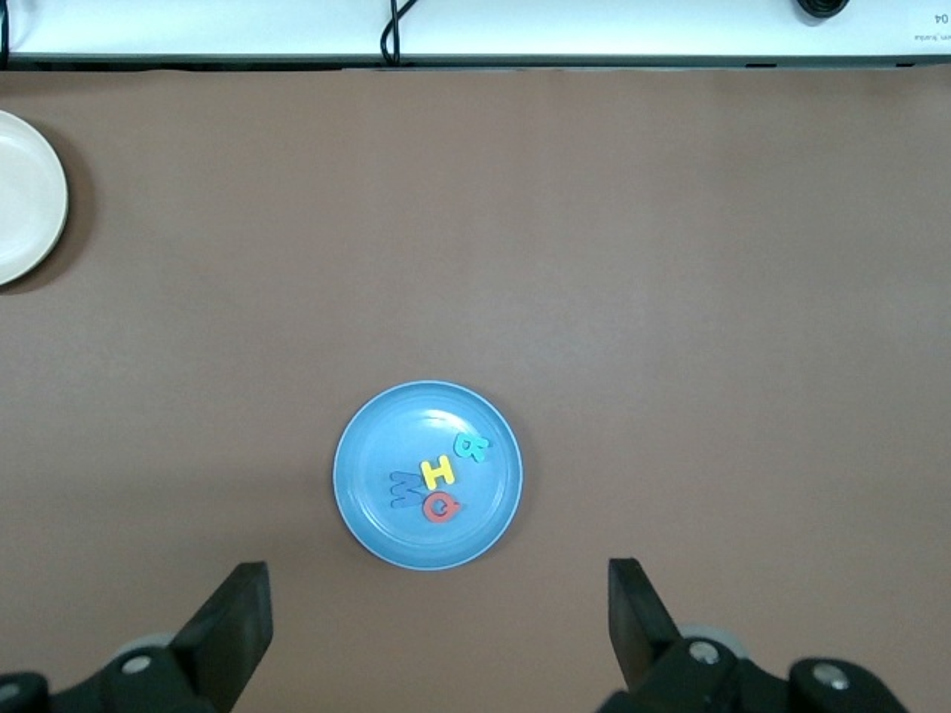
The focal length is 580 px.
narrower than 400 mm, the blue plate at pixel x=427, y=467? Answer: Yep
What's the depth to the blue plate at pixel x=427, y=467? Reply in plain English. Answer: The blue plate at pixel x=427, y=467 lies at roughly 24.3 in from the camera.
